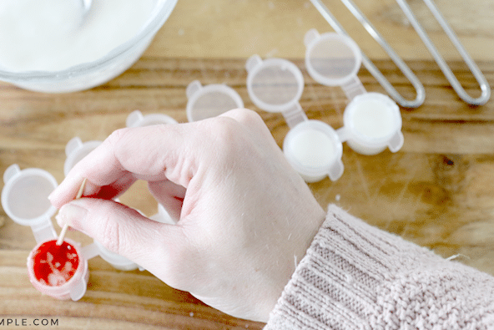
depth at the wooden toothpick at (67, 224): 30.9 centimetres
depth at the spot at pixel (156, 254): 29.2 centimetres
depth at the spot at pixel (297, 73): 39.8 centimetres
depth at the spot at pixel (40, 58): 37.0 centimetres
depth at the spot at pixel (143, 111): 38.7 centimetres
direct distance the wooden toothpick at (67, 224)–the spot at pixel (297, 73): 17.7 centimetres
